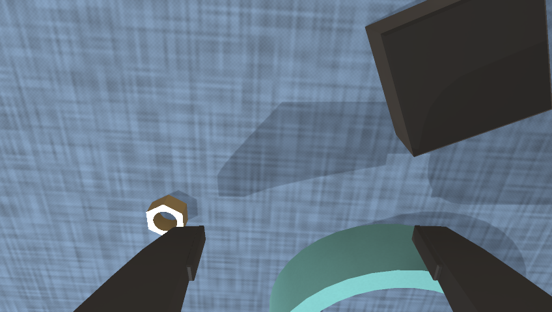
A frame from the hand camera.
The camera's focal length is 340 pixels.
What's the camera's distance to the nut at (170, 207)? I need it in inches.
Approx. 4.7 inches
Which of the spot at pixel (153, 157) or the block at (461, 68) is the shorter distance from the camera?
The block at (461, 68)
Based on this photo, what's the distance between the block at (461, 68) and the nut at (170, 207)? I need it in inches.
Approx. 3.9 inches
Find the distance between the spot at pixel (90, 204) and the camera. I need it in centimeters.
Approx. 12.8 centimeters
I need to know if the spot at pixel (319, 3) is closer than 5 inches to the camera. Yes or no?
Yes
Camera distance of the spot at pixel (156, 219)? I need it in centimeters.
Approx. 12.6 centimeters
